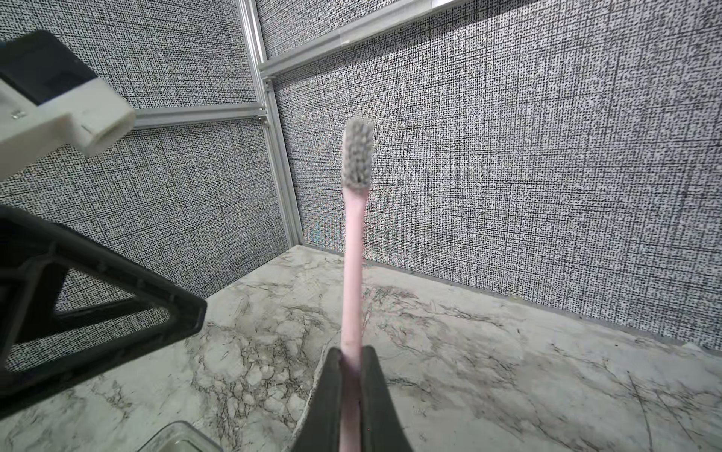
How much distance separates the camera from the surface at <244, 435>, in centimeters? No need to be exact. 32 cm
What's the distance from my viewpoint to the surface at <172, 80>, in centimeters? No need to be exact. 55 cm
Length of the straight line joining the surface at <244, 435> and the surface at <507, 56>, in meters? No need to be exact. 0.61 m
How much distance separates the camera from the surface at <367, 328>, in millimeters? 458 mm
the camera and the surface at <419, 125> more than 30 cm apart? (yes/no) Yes
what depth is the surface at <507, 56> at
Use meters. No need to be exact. 0.37 m
